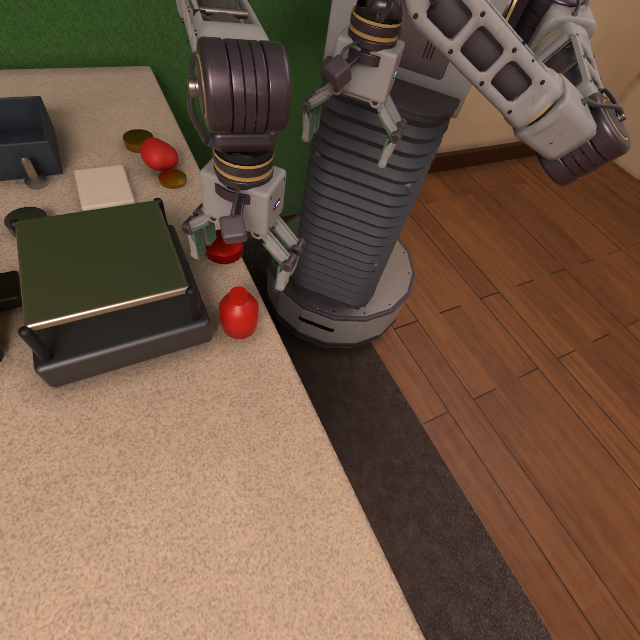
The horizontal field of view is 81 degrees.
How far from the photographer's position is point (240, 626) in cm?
42.8

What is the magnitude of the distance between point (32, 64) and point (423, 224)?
1.743 meters

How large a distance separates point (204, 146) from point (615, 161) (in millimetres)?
3166

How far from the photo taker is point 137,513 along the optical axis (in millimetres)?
474

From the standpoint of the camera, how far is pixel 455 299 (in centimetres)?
180.3

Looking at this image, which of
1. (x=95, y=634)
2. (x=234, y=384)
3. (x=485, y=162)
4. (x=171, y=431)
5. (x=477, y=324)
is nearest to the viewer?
(x=95, y=634)

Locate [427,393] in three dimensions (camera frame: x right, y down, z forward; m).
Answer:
(0.428, 0.293, 1.485)

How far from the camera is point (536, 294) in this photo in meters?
1.915

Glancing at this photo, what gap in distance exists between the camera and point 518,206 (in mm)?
2348

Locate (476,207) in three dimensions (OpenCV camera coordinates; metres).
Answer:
(0.952, -0.684, 2.268)

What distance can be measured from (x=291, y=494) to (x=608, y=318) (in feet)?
6.773

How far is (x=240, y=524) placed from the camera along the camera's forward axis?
0.486 meters

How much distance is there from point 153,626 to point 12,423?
32.2 centimetres

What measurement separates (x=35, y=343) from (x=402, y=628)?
0.574m

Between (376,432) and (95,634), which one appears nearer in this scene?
(95,634)

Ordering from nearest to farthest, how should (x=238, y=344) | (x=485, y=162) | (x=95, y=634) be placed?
(x=95, y=634), (x=238, y=344), (x=485, y=162)

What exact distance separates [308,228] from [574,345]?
4.736 ft

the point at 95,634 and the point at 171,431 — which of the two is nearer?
the point at 95,634

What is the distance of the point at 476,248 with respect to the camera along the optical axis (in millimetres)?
2047

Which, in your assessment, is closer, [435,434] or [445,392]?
[435,434]

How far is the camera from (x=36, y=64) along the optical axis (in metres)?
1.005

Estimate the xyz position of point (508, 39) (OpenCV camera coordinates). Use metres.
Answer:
(0.222, -0.330, 0.439)

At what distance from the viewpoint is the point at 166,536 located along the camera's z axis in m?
0.465
